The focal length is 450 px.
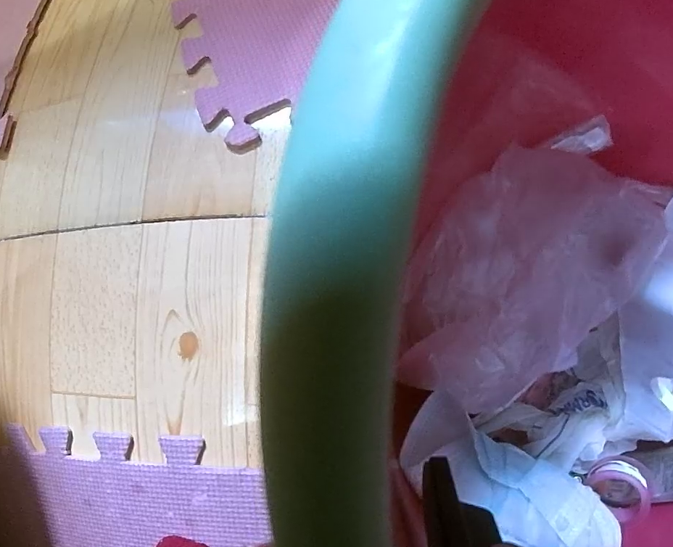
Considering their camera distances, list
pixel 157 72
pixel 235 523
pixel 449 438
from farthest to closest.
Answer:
pixel 157 72 → pixel 235 523 → pixel 449 438

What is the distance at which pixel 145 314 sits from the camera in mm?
301

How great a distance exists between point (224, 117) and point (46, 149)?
0.177 metres

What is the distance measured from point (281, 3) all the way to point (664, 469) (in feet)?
1.394

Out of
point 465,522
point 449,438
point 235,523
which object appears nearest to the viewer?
point 465,522

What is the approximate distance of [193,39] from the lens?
1.074 feet

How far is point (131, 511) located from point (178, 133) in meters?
0.285

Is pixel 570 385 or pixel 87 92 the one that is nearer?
pixel 570 385

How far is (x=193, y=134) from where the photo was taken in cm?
31.5

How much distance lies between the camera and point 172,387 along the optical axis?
292mm

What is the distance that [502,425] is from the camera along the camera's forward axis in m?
0.222

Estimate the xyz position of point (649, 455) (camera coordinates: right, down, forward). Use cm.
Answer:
(16.8, 9.4, 18.3)

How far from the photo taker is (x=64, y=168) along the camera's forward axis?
324 mm

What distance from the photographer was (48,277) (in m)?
0.312

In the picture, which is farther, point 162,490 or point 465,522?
point 162,490

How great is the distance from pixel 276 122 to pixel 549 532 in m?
0.304

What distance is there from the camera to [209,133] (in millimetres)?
314

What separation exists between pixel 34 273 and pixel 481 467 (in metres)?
0.359

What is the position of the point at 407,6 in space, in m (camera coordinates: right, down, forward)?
(0.006, -0.029, 0.042)

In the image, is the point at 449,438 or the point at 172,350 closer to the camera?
the point at 449,438

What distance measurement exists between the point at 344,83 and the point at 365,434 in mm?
35

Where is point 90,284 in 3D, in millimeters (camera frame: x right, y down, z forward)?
(-190, 1, 308)

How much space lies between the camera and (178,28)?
331 mm
